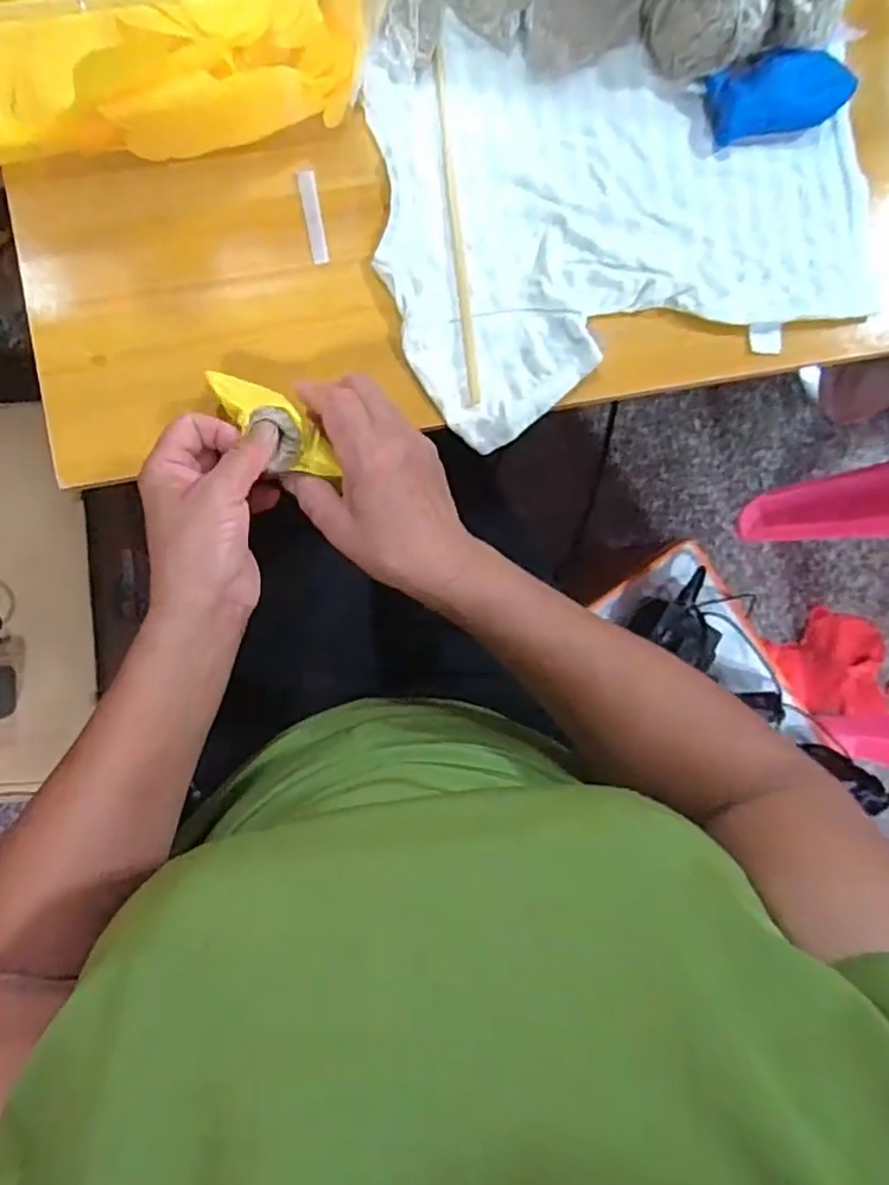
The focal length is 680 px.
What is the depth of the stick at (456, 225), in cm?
42.6
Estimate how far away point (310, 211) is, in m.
0.42
